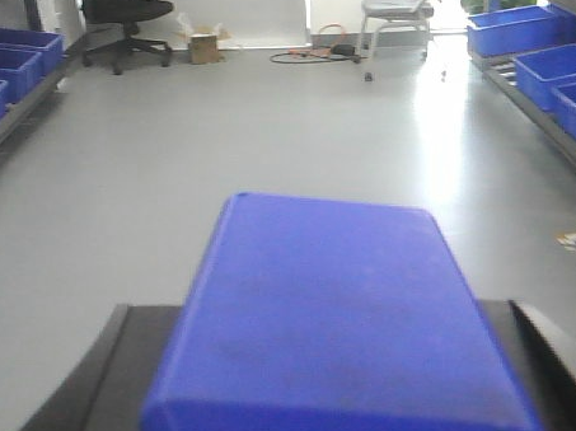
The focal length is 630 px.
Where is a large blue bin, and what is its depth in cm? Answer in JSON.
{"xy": [333, 366], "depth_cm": 7.5}
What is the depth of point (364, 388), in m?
0.071
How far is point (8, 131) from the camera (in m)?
2.736
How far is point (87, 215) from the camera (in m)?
2.360
